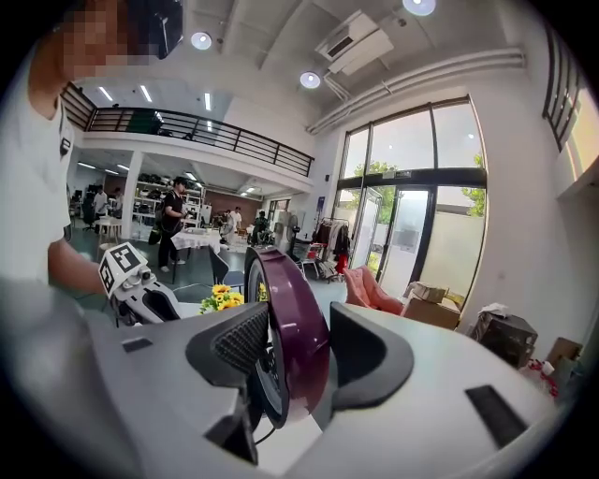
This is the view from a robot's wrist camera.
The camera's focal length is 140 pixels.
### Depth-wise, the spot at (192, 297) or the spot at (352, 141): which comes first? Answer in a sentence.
Weighing the spot at (192, 297) against the spot at (352, 141) for camera distance, the nearer is the spot at (192, 297).

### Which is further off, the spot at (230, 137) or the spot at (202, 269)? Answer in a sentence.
Of the spot at (230, 137) and the spot at (202, 269), the camera is farther from the spot at (230, 137).

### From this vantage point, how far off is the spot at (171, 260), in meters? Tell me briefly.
The depth of the spot at (171, 260) is 2.29 metres.

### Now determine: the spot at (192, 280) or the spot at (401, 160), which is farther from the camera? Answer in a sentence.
For the spot at (192, 280) versus the spot at (401, 160), the deeper object is the spot at (401, 160).

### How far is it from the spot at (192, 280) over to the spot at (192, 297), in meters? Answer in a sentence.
The estimated distance from the spot at (192, 297) to the spot at (192, 280) is 0.54 metres.

